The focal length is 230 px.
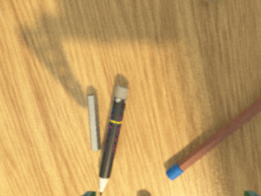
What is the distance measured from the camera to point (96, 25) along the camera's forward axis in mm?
197

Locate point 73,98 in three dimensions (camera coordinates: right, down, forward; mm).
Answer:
(-48, 1, 208)

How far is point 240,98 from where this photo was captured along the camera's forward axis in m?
0.191

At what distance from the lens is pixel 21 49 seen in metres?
0.207

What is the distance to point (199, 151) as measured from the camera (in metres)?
0.192

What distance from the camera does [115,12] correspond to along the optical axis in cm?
19.3

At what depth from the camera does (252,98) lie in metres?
0.190

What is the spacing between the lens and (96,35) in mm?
198

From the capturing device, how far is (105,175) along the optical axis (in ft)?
0.671

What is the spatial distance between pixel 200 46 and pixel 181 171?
0.351 ft

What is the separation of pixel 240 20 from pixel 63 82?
154 mm

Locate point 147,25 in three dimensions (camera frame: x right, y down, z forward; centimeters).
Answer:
(1.5, -5.7, 19.2)

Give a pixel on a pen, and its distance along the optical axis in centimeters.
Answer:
(113,135), 19.8 centimeters

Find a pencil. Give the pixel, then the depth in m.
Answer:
(230, 128), 0.186 m
